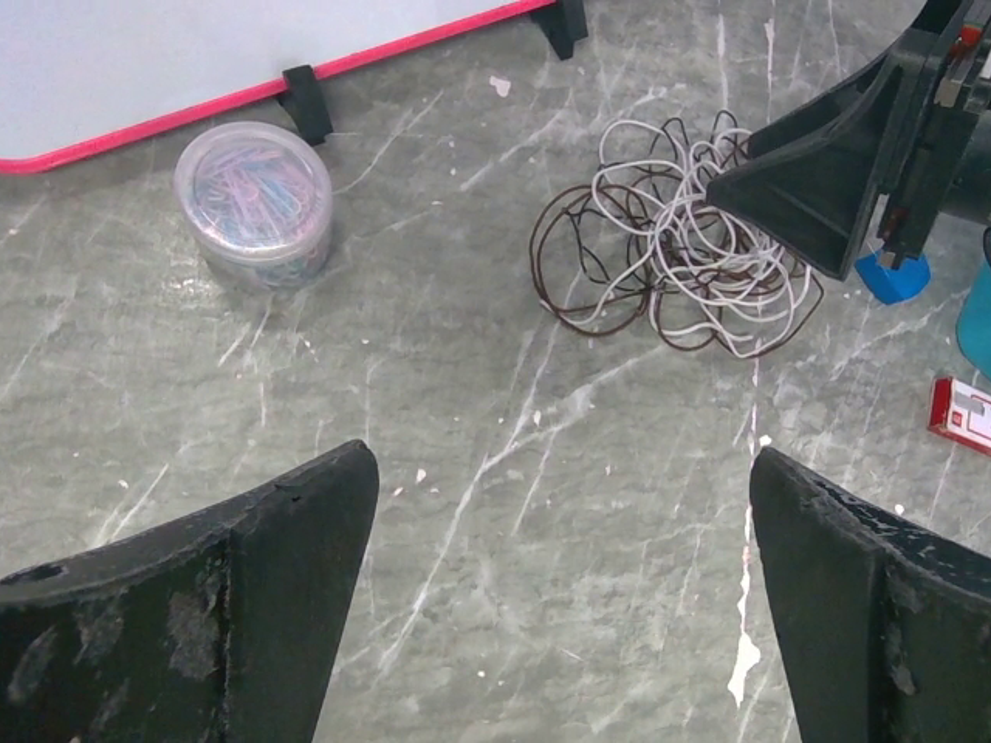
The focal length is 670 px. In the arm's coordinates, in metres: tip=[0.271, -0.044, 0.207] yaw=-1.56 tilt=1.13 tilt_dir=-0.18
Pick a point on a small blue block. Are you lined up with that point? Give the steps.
Small blue block: at (897, 285)
Spot straight below the gripper: (426, 485)
Error right in the picture ~ 0.294 m
Error up in the picture ~ 0.138 m
Picture right, in the arm's axes = (cos(yaw), sin(yaw)) = (cos(-1.56), sin(-1.56)) = (0.011, -1.000)
Picture up, in the arm's axes = (-sin(yaw), cos(yaw)) = (1.000, 0.011)
Move = error right * picture right + error up * picture up = 0.294 * (0.011, -1.000) + 0.138 * (1.000, 0.011) = (0.141, -0.292) m
New position = tip + move = (0.271, -0.044) + (0.141, -0.292) = (0.412, -0.336) m
Distance to move = sqrt(0.141**2 + (-0.292)**2) = 0.324 m
Lined up (within 0.02 m)? 0.324 >= 0.02, so no
